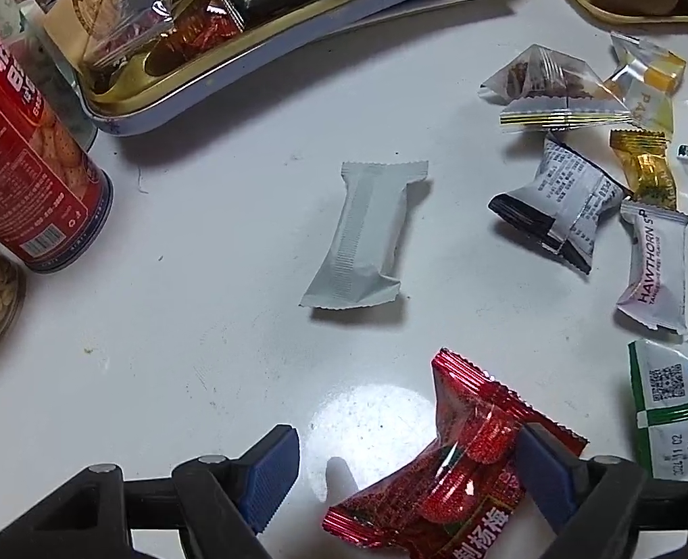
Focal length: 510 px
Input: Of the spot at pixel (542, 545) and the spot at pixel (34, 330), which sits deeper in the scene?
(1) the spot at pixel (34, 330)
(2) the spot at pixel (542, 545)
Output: 1
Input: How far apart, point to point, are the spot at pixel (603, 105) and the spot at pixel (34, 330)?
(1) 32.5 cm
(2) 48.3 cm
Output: 1
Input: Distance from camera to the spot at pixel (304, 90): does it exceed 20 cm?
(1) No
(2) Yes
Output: 2
